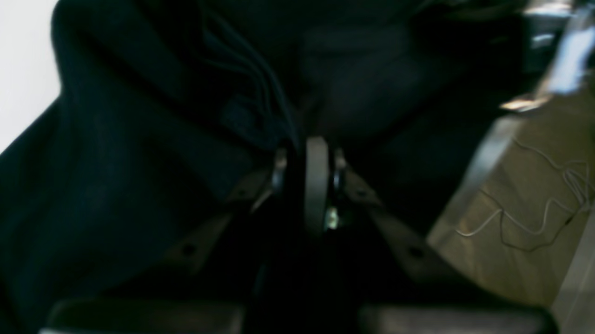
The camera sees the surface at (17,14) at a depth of one hundred thirty-three millimetres.
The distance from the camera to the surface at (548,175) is one thousand one hundred fifty millimetres.
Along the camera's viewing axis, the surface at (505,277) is one thousand forty-eight millimetres out.
